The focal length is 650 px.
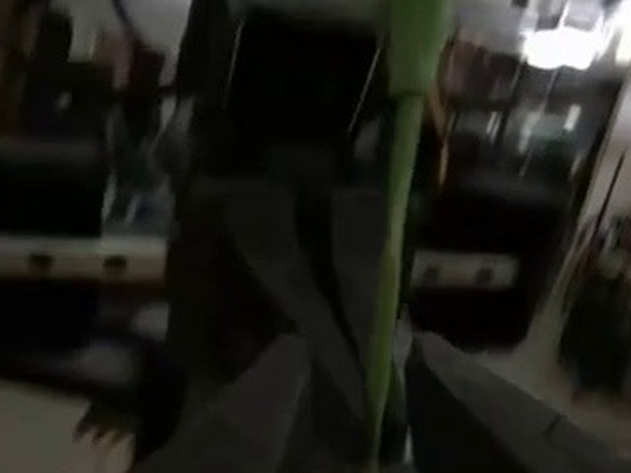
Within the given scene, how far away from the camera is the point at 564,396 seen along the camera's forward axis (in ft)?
13.29

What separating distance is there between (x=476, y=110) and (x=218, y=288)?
4.92 meters

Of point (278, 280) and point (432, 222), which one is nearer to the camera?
point (278, 280)

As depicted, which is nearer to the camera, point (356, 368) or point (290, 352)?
point (290, 352)

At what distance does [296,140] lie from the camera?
0.634ft

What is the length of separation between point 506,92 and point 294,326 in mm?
4939

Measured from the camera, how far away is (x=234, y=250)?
0.15 metres

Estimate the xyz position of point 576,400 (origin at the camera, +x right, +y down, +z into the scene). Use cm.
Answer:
(161.4, 101.7, 402.1)

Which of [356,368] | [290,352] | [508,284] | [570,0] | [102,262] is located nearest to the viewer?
[290,352]

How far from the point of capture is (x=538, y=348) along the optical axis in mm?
4769

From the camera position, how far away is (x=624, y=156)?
4567 mm

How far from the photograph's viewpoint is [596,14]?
4466 millimetres

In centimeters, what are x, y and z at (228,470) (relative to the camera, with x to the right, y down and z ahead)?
(-0.8, 2.2, 6.1)

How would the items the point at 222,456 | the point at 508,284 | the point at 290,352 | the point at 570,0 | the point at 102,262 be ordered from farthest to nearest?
the point at 570,0, the point at 508,284, the point at 102,262, the point at 290,352, the point at 222,456

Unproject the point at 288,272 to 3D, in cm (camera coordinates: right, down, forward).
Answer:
(-0.7, 0.9, 15.6)

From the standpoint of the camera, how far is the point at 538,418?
7.3 centimetres

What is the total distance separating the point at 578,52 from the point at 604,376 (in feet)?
7.30

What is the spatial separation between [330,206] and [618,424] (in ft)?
13.81

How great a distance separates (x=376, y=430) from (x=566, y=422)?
5.4 centimetres

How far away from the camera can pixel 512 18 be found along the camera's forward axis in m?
4.64

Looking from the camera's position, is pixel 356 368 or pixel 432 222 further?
pixel 432 222

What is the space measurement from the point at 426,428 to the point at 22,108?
16.072 ft

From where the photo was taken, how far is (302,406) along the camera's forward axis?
80 mm
